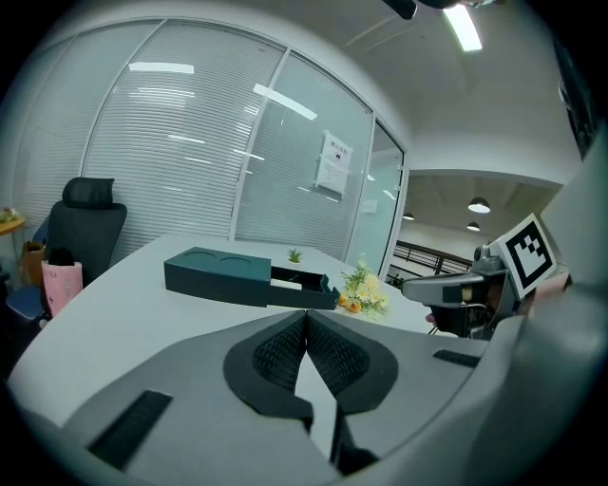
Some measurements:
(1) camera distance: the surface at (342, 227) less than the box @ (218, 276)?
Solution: no
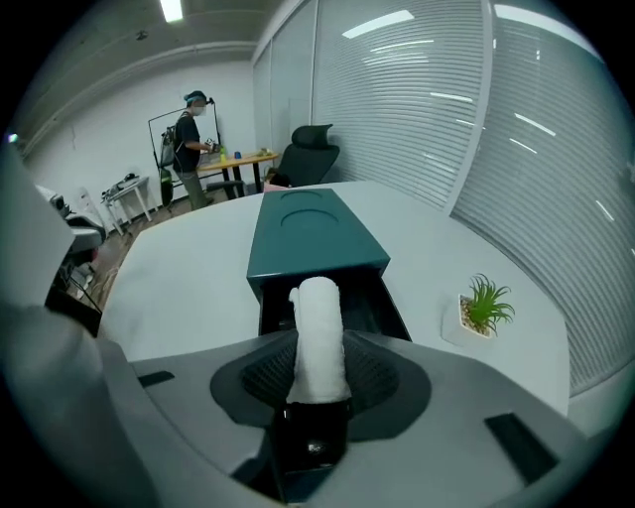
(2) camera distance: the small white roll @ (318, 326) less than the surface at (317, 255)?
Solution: yes
